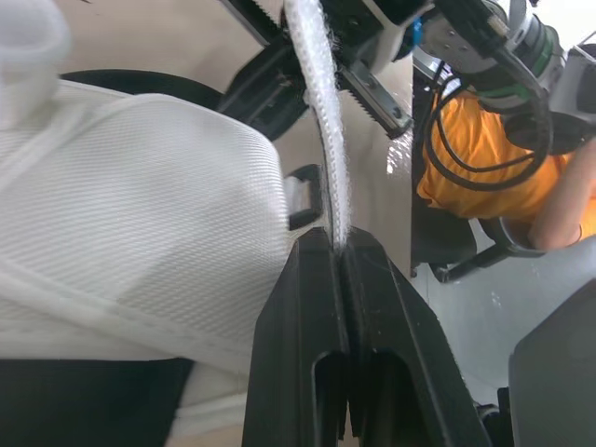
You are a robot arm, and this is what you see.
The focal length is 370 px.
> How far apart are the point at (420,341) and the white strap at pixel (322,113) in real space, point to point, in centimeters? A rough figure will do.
About 5 centimeters.
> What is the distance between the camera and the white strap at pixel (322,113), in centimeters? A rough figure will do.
About 8 centimeters.
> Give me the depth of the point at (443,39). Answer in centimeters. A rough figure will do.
About 24 centimeters.
